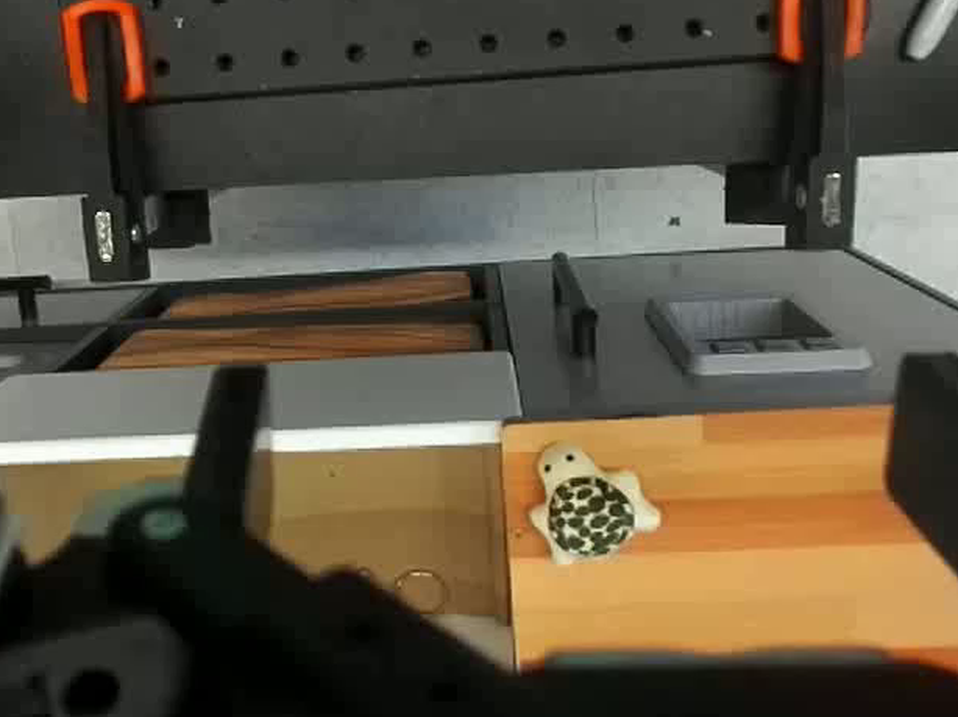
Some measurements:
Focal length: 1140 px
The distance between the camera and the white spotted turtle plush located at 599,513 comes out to 61.1 centimetres.
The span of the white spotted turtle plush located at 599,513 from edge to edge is 5.9 centimetres.
